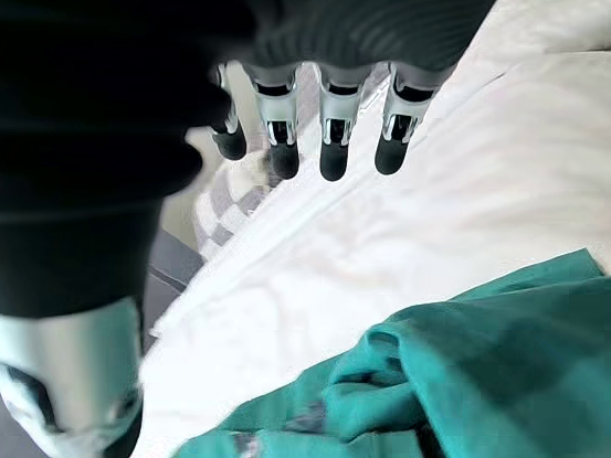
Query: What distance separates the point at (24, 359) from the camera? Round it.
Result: The depth is 6 cm.
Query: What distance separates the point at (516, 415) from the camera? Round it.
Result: The depth is 9 cm.
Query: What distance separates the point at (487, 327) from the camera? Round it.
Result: The depth is 12 cm.
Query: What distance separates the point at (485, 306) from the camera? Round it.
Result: The depth is 12 cm.
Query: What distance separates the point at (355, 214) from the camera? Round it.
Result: The depth is 42 cm.
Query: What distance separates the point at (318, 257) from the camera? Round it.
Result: The depth is 42 cm.
